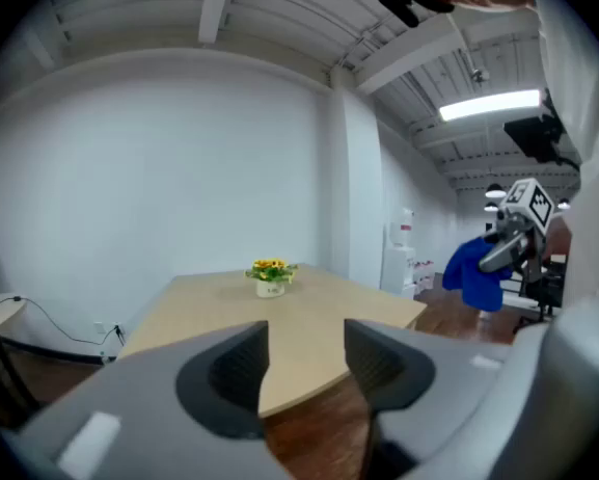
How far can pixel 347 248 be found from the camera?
1.277m

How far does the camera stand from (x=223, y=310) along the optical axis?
50.1cm

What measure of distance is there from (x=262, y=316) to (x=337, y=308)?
271 mm

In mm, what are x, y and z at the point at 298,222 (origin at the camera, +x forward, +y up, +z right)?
(1280, 142, -8)

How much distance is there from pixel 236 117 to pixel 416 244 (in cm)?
302.3

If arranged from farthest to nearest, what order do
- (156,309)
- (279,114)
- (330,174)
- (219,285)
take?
1. (330,174)
2. (279,114)
3. (219,285)
4. (156,309)

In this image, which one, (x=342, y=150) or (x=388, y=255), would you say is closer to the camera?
(x=342, y=150)

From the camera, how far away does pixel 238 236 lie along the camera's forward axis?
1.055 meters

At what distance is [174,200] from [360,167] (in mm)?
1457

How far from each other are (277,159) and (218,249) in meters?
0.816

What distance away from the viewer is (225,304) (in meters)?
0.544

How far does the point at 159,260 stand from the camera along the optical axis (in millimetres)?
797

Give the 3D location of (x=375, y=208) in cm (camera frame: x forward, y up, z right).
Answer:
(138.9, 30.2, 71.5)

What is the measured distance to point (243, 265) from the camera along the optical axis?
108.2cm

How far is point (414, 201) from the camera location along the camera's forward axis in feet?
7.410

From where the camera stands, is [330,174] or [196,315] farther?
[330,174]

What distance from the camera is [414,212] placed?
2.261 m

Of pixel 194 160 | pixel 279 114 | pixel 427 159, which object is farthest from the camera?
pixel 427 159

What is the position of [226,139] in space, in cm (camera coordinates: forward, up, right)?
(95.9, 72.8, -51.8)

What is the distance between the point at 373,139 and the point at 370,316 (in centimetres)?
162.5

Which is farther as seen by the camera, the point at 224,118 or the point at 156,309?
the point at 224,118

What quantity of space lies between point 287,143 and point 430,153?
142.14 inches

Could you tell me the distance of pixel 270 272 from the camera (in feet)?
2.037
